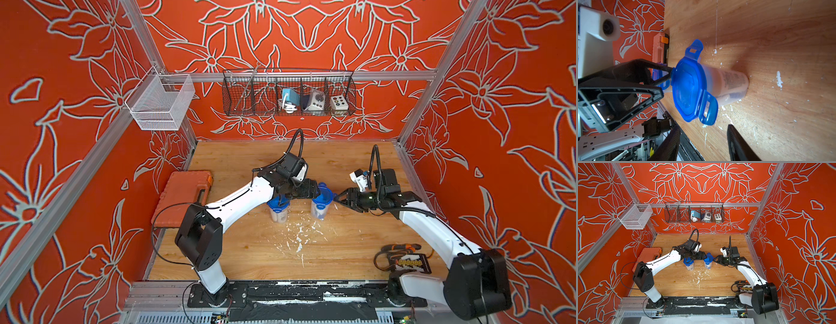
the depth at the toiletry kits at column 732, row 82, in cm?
16.4cm.
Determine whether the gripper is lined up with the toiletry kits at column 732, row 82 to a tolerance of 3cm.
No.
